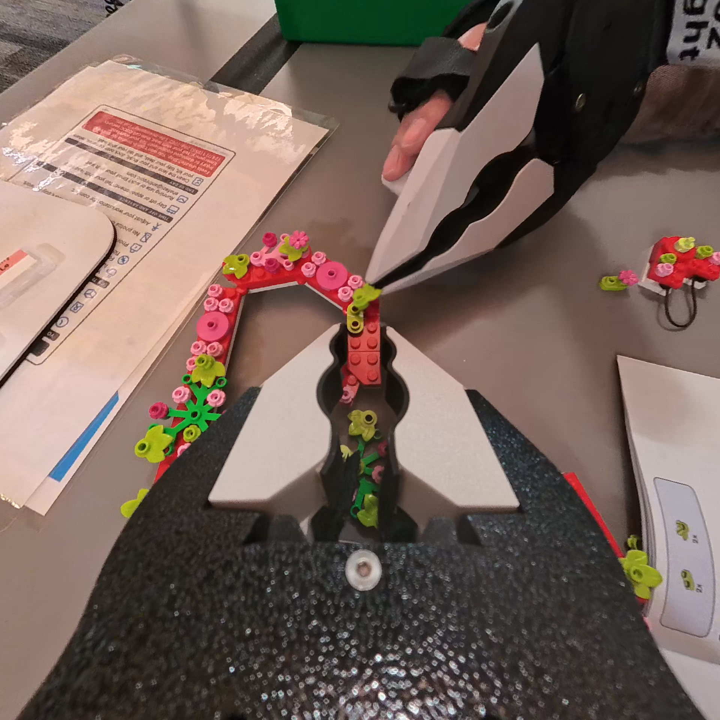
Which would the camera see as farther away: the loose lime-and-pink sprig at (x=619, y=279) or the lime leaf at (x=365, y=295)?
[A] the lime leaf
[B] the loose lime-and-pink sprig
B
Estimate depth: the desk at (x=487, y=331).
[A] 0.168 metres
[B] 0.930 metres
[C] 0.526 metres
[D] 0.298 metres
A
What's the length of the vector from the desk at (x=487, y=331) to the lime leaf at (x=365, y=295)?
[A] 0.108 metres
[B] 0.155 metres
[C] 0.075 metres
C
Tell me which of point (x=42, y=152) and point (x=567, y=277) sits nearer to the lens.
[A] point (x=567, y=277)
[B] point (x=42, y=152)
A
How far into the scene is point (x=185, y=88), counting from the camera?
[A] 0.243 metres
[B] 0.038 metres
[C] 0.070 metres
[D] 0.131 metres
A
